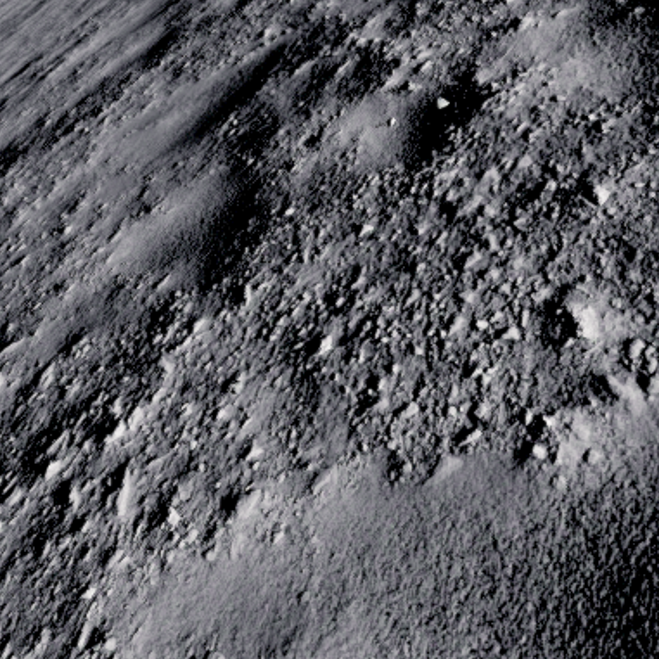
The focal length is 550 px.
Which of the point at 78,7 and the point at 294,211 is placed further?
the point at 78,7

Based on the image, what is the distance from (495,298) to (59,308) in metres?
2.35

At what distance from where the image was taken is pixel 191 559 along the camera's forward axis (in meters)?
1.63

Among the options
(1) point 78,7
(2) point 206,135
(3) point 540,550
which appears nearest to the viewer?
(3) point 540,550

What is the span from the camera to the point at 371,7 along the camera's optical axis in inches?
160

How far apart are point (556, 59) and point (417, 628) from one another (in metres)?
2.50

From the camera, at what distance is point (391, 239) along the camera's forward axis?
7.35 feet

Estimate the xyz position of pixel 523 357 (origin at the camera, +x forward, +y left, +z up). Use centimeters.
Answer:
(162, -57, -9)

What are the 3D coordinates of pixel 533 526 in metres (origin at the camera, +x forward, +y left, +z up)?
(1.30, -0.49, -0.48)

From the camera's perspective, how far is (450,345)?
176 cm

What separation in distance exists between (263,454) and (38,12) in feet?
46.1

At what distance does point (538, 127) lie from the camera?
2.32 meters

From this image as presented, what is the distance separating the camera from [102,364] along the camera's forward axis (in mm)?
2509

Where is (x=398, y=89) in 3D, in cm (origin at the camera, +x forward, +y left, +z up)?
(307, -38, 129)

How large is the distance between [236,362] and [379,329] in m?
0.59

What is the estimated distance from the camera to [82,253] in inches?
133

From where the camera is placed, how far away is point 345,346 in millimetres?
1953

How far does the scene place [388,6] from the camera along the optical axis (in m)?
3.93

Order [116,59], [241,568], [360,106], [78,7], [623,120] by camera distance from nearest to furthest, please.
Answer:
[241,568] → [623,120] → [360,106] → [116,59] → [78,7]

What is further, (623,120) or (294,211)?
(294,211)

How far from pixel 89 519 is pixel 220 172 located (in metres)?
2.13

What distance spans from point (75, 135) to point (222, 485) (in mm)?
4500

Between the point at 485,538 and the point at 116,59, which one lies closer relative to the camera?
the point at 485,538
